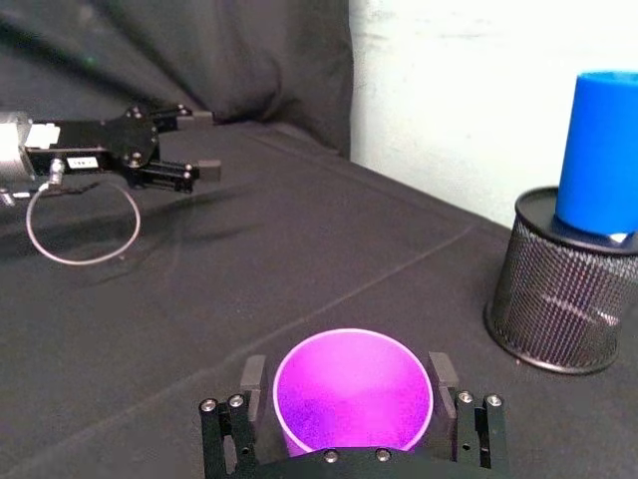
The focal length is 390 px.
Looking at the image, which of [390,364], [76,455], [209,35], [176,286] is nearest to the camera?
[390,364]

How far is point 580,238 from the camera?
0.220 meters

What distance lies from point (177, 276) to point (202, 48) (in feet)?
1.641

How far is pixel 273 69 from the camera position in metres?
0.738

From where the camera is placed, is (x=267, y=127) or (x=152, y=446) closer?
(x=152, y=446)

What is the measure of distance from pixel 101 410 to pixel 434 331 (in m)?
0.232

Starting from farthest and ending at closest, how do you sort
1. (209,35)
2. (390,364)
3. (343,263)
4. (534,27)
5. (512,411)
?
1. (209,35)
2. (534,27)
3. (343,263)
4. (512,411)
5. (390,364)

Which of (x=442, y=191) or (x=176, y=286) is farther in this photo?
(x=442, y=191)

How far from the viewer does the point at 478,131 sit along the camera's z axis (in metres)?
0.715

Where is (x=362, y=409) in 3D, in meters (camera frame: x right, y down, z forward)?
(0.019, 0.073, 0.169)

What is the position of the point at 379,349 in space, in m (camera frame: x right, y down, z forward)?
(0.025, 0.045, 0.162)

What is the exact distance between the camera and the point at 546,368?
0.259m

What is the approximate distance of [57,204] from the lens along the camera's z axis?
1.618 feet

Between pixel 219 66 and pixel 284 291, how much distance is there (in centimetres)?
54.0

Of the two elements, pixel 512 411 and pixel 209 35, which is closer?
pixel 512 411

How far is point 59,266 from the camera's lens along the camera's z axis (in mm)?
376

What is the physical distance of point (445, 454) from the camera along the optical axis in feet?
0.607

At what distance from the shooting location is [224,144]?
0.699 meters

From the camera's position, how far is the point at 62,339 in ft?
0.961

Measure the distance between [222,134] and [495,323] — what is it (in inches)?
24.21

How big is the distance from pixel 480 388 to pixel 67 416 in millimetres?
259

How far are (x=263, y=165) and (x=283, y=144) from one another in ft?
0.346

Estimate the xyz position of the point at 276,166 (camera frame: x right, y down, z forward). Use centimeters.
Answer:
(-6.3, -11.3, 59.9)
